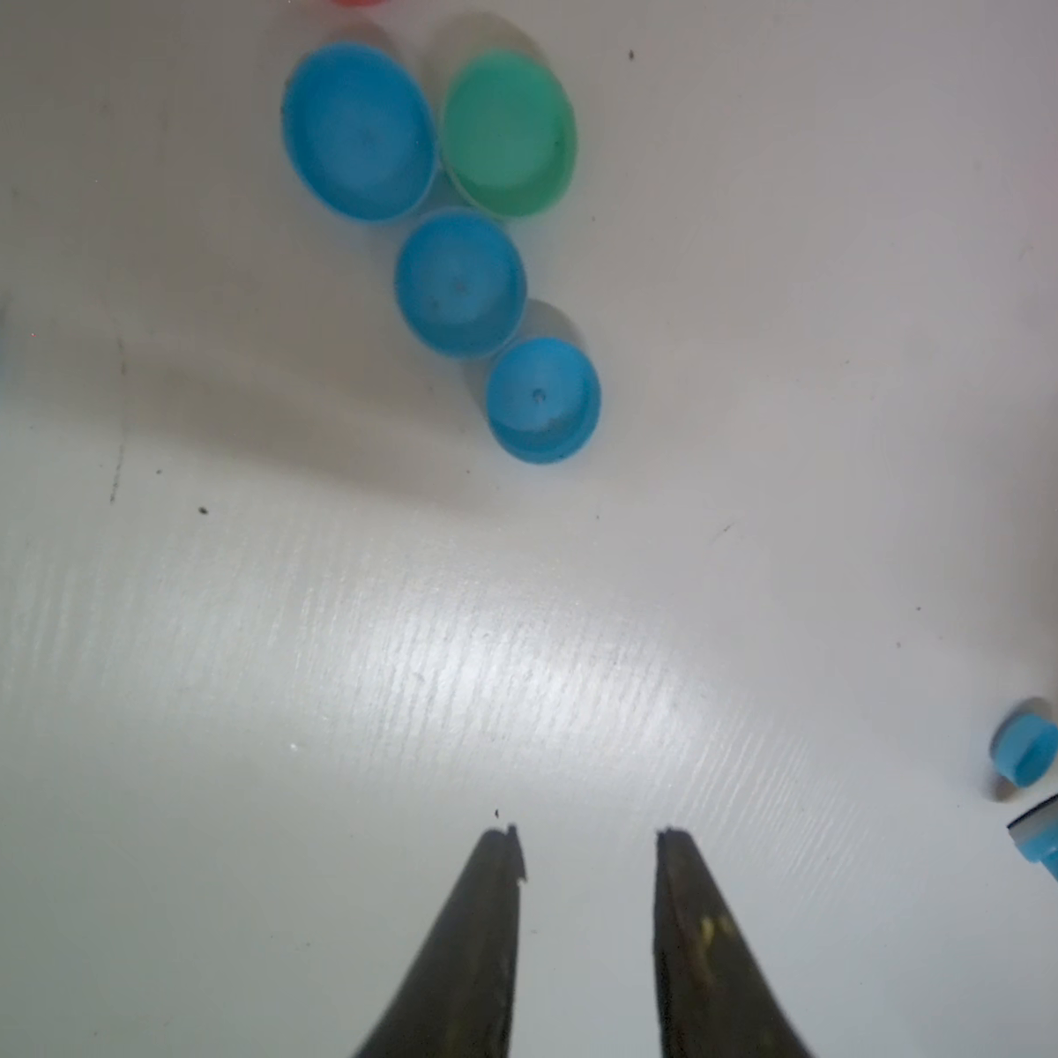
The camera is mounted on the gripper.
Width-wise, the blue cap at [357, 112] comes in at 2.6 cm.
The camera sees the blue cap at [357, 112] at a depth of 10.7 cm.
